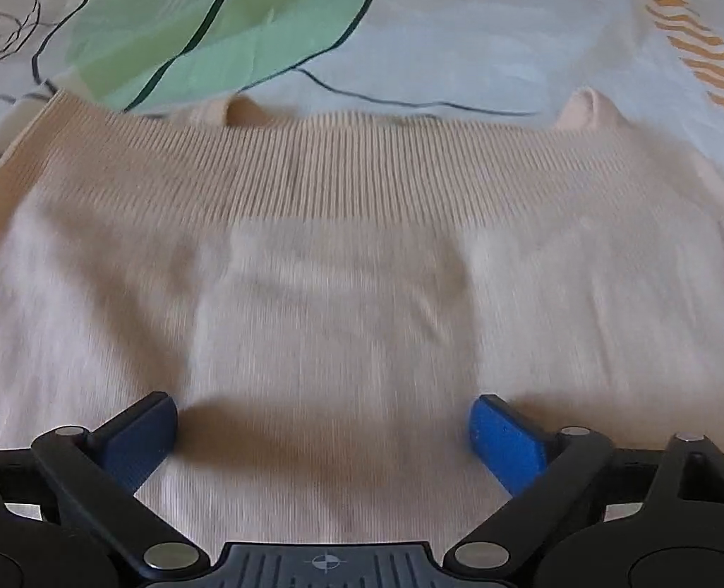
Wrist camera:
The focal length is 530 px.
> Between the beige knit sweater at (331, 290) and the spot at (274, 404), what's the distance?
Straight line: 0.045 m.
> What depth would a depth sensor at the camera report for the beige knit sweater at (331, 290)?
Estimated at 0.177 m.
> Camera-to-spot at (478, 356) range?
The depth is 0.166 m.
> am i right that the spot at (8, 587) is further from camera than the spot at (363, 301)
no
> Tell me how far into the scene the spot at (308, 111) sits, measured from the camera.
Somewhere near 0.237 m.
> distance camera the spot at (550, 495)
That's 0.078 m.
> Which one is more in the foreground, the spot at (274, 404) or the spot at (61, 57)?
The spot at (274, 404) sits closer.
